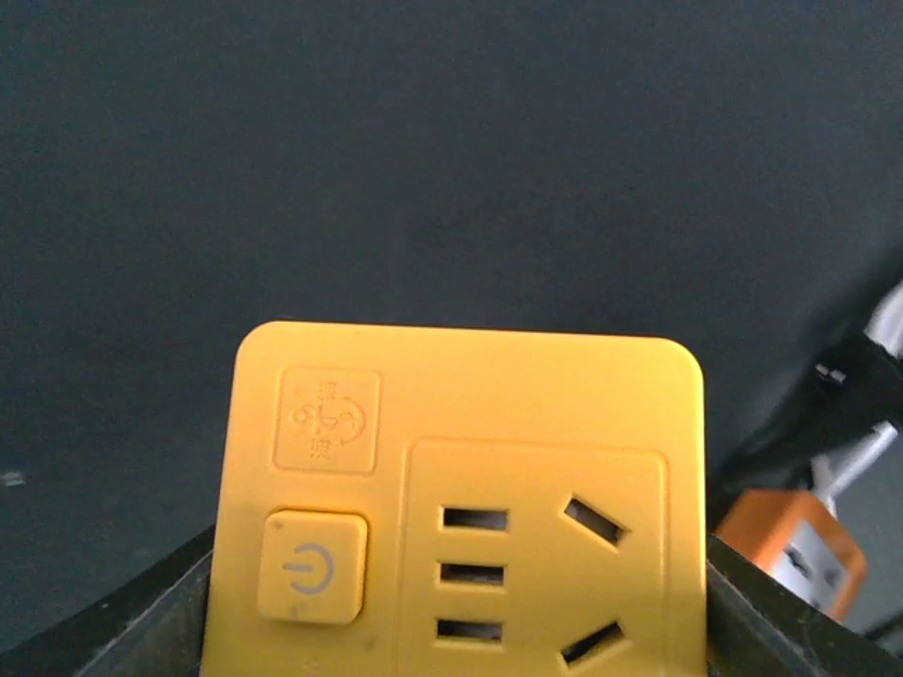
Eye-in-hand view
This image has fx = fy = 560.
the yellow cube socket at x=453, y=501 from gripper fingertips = 2.7 cm.
